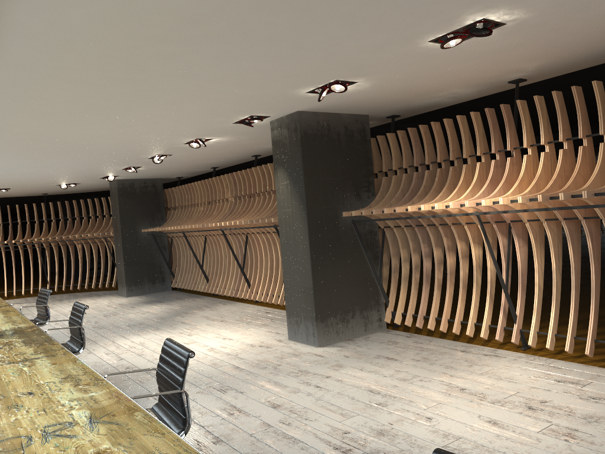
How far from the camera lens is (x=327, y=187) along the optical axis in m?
6.32

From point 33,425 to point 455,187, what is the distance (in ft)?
16.0

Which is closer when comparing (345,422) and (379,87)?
(345,422)

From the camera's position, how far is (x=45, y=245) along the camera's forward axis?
14197 mm

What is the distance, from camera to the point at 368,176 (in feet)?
22.0

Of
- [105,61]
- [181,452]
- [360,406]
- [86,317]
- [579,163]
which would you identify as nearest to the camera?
[181,452]

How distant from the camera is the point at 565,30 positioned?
3968 millimetres

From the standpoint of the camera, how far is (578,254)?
4969 millimetres

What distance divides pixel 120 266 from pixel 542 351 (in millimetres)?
9932

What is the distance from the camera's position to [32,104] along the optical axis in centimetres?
483

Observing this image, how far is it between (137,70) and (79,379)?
7.68 ft

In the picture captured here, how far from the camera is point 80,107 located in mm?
5100

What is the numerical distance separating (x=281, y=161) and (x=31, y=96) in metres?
2.88

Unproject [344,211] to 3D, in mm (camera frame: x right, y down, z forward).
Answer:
(521, -75, 6456)

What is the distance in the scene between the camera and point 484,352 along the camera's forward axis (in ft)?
17.6

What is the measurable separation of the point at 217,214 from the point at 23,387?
791cm

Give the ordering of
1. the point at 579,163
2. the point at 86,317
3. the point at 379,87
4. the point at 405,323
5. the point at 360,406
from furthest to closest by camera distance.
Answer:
1. the point at 86,317
2. the point at 405,323
3. the point at 379,87
4. the point at 579,163
5. the point at 360,406

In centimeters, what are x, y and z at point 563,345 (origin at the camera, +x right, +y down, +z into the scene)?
(270, 132, 541)

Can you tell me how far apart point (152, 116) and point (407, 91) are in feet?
9.14

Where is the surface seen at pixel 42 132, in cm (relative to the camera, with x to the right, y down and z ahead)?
(-303, -100, 611)

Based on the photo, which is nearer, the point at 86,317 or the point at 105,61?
the point at 105,61

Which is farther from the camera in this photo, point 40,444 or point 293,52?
point 293,52

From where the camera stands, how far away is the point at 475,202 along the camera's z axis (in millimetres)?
4993
